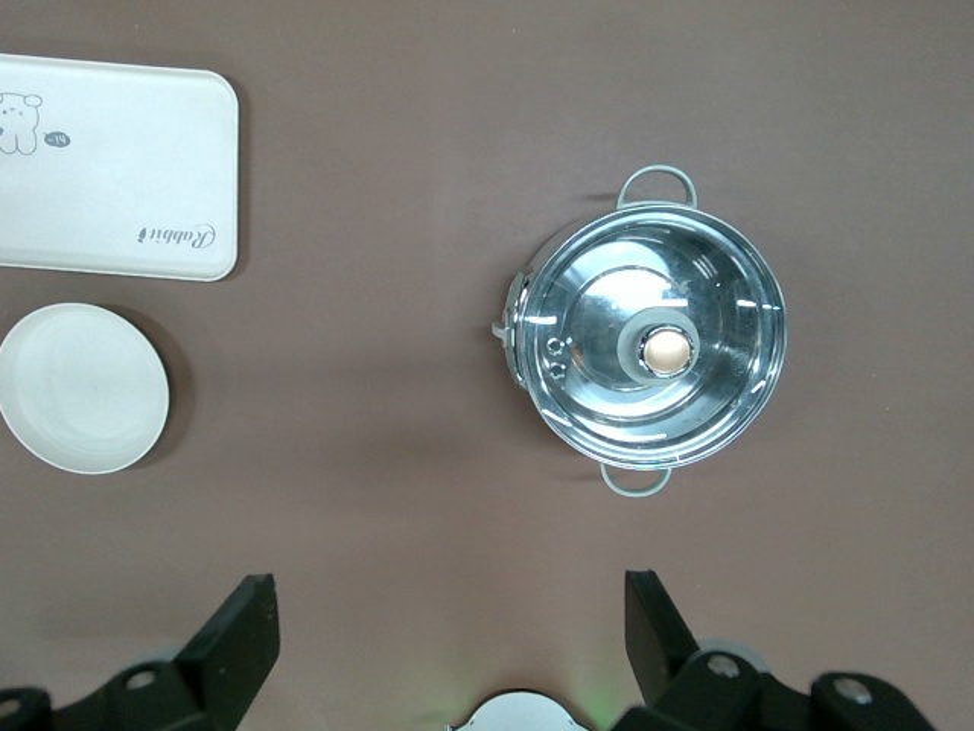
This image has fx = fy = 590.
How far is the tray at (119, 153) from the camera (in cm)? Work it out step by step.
Real size: about 22.3 cm
Opposite edges: (109, 273), (125, 65)
Size in the image = sqrt((125 - 109)^2 + (273 - 65)^2) = 209 px
Depth = focal length * real size / size in the image = 590 * 22.3 / 209 = 63.0 cm
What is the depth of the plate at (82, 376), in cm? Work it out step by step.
Real size: about 19.8 cm
Opposite edges: (84, 305), (84, 472)
Size in the image = 472 - 305 = 167 px
Depth = focal length * real size / size in the image = 590 * 19.8 / 167 = 70.0 cm
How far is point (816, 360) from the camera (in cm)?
66.2
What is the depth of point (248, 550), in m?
0.719
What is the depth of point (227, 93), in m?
0.622
